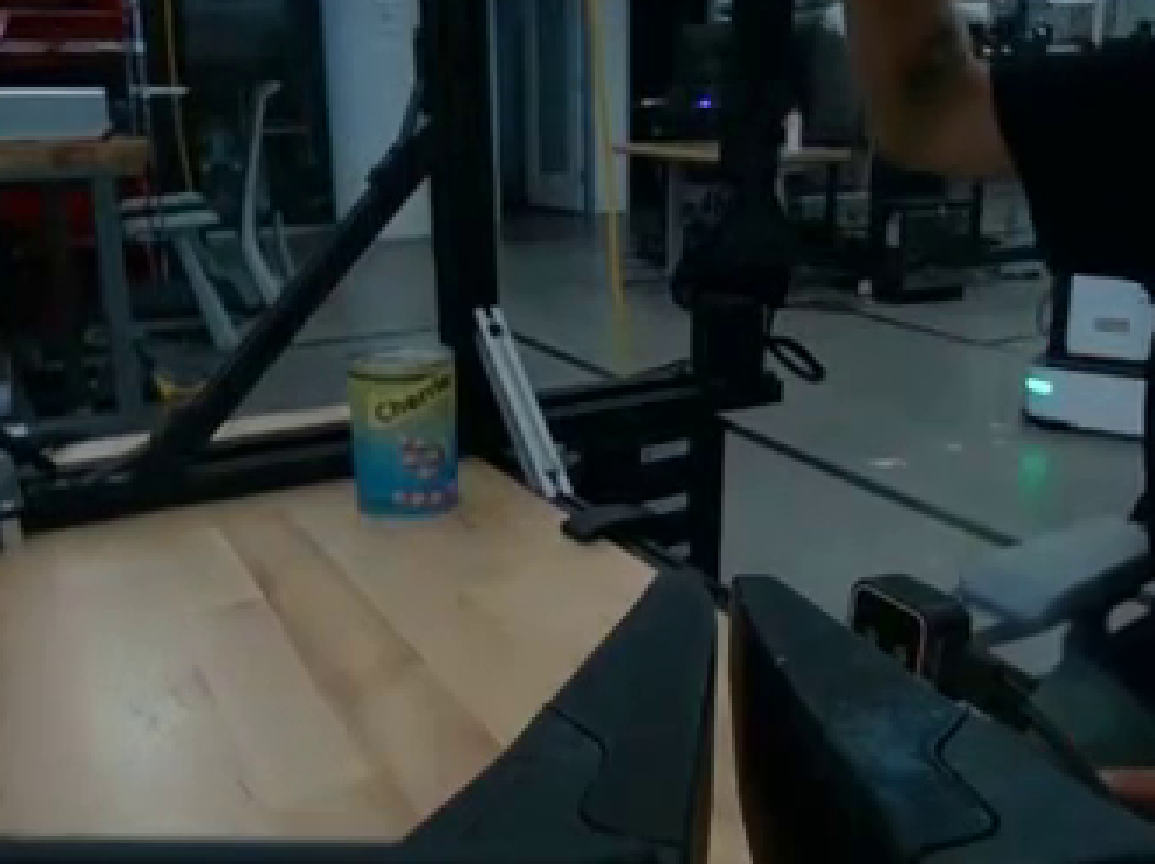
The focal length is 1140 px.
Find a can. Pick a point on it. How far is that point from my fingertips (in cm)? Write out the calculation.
Where the fingertips would meet: pixel (741, 639), depth: about 11.0 cm
Can: pixel (397, 379), depth: about 68.3 cm
Ahead = object depth - fingertip depth = 68.3 - 11.0 = 57.3 cm
Right of the fingertips: about -15.4 cm
Down from the fingertips: about -5.6 cm
Total distance = sqrt(ahead^2 + right^2 + down^2) = sqrt(57.3^2 + (-15.4)^2 + (-5.6)^2) = 59.6 cm
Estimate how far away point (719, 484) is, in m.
0.917
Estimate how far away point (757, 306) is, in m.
0.909
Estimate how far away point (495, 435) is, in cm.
80.4
